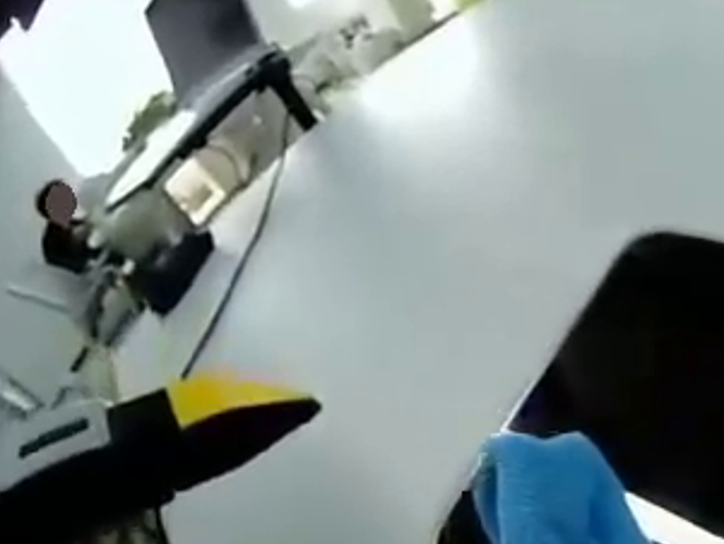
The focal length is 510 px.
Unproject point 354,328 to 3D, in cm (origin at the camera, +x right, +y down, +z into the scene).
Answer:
(-0.4, 2.9, 26.9)

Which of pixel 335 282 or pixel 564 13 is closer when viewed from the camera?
pixel 335 282

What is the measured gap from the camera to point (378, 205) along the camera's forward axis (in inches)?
14.03

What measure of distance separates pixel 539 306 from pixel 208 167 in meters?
3.970

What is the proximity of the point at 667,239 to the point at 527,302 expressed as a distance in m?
0.065

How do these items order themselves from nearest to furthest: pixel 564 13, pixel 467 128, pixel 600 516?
pixel 600 516 < pixel 467 128 < pixel 564 13

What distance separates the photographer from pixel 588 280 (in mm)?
195

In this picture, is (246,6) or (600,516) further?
(246,6)

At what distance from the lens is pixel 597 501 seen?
0.107 m

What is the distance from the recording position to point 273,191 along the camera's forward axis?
0.534m

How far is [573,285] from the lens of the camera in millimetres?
198

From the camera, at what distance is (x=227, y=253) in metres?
0.494

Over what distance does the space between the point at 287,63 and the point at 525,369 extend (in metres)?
0.815

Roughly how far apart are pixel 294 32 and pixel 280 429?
507.5 centimetres

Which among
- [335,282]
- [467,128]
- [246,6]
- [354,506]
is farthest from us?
[246,6]

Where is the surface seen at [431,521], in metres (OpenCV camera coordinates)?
(0.021, 0.087, 0.162)

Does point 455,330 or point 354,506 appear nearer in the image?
point 354,506

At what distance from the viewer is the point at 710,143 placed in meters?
0.212

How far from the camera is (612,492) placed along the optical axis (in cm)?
10.9

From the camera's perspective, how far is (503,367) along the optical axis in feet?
0.624

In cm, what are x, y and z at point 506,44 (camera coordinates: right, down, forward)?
(13.0, -24.6, 48.8)

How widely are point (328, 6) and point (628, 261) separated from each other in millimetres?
5095

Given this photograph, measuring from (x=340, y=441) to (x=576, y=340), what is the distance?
0.112m
